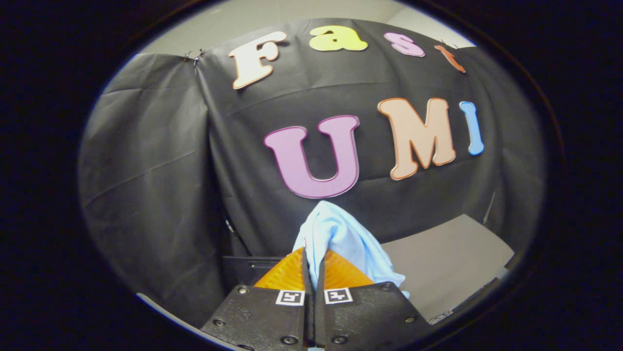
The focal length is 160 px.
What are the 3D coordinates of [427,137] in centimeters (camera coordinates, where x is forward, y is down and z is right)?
(44.2, -17.9, 39.0)

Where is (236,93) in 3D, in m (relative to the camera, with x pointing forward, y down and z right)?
(0.414, -0.345, -0.271)

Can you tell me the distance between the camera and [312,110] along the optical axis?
44.4 cm

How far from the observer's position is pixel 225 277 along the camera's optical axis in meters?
0.432

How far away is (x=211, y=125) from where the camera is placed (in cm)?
43.3

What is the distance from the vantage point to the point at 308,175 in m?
0.512

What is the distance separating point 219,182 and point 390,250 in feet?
2.292

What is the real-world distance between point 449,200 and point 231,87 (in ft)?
3.234

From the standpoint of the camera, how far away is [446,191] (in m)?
0.493

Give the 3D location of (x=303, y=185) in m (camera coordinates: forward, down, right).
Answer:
(0.523, 0.016, -0.041)

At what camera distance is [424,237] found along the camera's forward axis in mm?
507

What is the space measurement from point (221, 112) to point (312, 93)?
1.031ft

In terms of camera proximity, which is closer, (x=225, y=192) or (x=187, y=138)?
(x=187, y=138)

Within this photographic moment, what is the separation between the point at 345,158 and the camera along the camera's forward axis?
0.487 meters

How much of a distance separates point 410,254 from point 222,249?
69.9 centimetres

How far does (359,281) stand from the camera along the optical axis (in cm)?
8.2

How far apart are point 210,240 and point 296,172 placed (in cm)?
41.4

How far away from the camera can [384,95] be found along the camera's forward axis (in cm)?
41.6

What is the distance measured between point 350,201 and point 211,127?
56.2cm
